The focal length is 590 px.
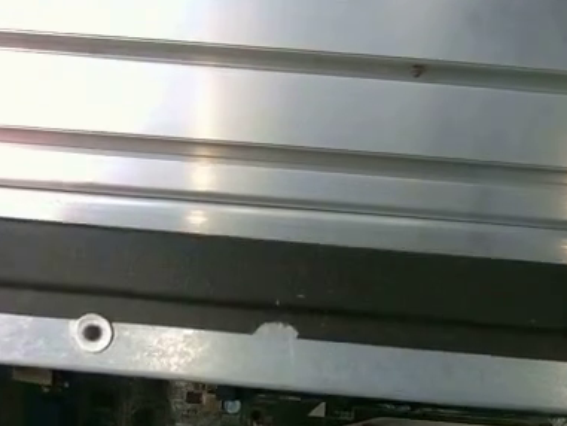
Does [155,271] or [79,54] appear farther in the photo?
[79,54]

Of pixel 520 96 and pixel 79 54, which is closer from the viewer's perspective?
pixel 520 96

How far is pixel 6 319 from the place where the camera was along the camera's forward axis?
0.256ft

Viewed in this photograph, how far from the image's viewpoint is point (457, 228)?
0.244 metres

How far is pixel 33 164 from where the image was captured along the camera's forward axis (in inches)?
10.25

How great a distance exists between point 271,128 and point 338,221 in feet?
0.157

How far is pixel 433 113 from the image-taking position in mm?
246

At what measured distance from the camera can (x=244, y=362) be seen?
0.244 ft

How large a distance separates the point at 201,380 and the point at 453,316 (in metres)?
0.033

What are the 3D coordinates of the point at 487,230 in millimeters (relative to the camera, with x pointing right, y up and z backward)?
(86, -7, -242)

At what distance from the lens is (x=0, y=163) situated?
0.262 meters

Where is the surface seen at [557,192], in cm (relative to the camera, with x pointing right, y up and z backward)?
(11.6, 0.9, -23.9)

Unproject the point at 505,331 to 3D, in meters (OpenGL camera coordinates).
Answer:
(0.028, -0.015, -0.071)

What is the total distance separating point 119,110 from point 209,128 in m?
0.038

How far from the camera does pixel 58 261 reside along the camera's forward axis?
0.251 feet

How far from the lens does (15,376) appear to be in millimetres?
211

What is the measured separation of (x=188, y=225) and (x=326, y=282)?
0.184 m

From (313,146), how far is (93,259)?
0.596 ft

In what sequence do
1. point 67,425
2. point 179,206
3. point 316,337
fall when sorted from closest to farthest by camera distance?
point 316,337 → point 67,425 → point 179,206

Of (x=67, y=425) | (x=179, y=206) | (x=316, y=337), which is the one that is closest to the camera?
(x=316, y=337)

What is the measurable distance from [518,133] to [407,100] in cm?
4.9

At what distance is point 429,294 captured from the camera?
71 mm
